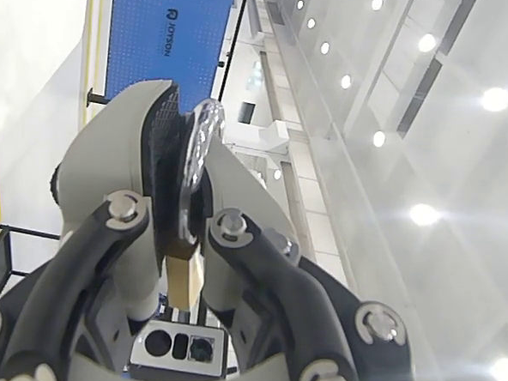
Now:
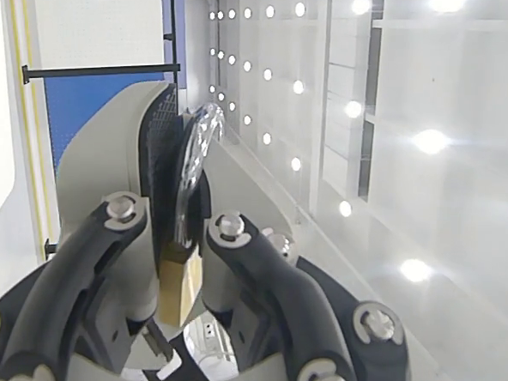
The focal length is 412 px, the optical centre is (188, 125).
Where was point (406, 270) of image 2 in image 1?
[415, 214]
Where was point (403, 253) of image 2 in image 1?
[419, 196]
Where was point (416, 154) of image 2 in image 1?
[473, 107]
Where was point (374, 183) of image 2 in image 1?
[418, 123]
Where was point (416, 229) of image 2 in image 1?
[442, 179]
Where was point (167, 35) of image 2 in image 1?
out of view
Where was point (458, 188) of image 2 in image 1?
[502, 154]
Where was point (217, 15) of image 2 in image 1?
out of view
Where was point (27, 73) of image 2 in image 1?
out of view
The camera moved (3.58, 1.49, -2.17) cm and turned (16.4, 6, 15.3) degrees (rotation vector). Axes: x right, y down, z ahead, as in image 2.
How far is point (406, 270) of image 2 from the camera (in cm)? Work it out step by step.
In image 1: (415, 214)
Lens distortion: small
Corrected for the turn = (415, 214) rotated by (-16.4, -6, -15.3) degrees = (410, 276)
Parallax in y = 276 - 270 = 6 px, too small to triangulate
Estimated depth ≈ 714.3 cm
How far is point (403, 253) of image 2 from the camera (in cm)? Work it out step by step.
In image 1: (419, 196)
Lens distortion: small
Corrected for the turn = (419, 196) rotated by (-16.4, -6, -15.3) degrees = (406, 256)
Parallax in x = 406 - 403 = 3 px, too small to triangulate
Estimated depth ≈ 715.2 cm
